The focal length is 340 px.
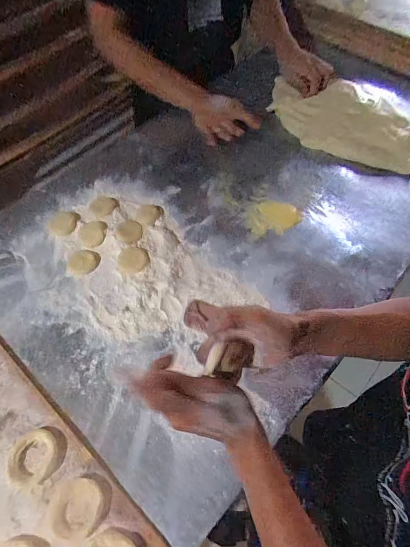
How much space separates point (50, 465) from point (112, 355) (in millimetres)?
159

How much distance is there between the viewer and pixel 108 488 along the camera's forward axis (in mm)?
413

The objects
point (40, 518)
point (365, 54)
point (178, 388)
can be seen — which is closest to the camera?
point (178, 388)

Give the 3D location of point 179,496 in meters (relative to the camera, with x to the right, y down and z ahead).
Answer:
(-0.031, 0.277, 0.404)

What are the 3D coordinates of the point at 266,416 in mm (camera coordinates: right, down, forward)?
(85, 194, 442)

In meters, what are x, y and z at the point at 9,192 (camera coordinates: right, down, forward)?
(-0.914, -0.376, 1.671)

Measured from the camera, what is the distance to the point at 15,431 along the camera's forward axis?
0.457m

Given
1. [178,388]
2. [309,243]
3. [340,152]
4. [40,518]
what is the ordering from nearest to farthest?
[178,388] < [40,518] < [309,243] < [340,152]

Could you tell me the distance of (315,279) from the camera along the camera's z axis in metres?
0.542

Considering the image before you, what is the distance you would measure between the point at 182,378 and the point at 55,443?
0.251m

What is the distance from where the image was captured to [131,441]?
0.446m

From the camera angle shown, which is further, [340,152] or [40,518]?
[340,152]

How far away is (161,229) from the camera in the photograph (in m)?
0.626

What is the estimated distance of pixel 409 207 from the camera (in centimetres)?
61.3

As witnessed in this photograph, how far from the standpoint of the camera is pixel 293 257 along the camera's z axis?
0.565m

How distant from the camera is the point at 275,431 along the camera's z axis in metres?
0.430

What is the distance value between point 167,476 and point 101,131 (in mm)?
1818

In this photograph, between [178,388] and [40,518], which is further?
[40,518]

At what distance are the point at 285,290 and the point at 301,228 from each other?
0.133 metres

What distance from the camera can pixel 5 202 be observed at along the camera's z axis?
5.531ft

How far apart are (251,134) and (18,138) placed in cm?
126.6

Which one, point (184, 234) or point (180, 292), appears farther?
point (184, 234)

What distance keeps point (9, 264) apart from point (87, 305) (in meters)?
0.171
